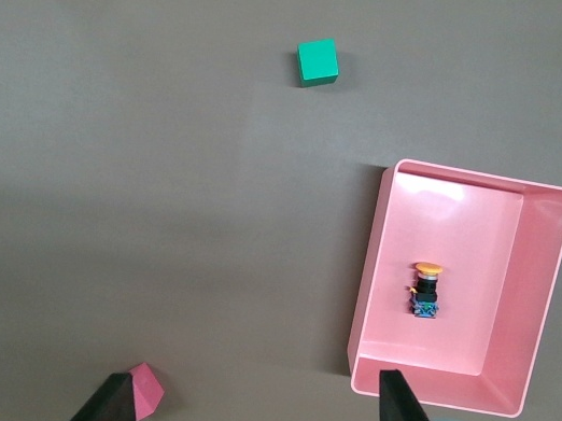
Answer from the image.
[request] For the bin seen at (544, 289) and the surface at (250, 383), which is farther from the camera?
[reply] The surface at (250, 383).
[request] How far is the button seen at (427, 289) from where the picture was taken (centimetres)?
[reply] 61.4 centimetres.
[request] How far off is the surface at (165, 389) from whoever took this picture (centimetres)?
[reply] 66.3 centimetres.
[request] Report the depth value at the surface at (94, 37). Use centimetres.
[reply] 61.5 centimetres.
[request] What distance separates the surface at (59, 415) from the camera (centimetres)?
[reply] 66.9 centimetres.
[request] Give the depth of the surface at (499, 330) relative to the camera. Use centimetres.
[reply] 63.4 centimetres.
[request] Does the surface at (427, 128) fall at a range of less than 26 centimetres from the camera? True or false?
[reply] False.
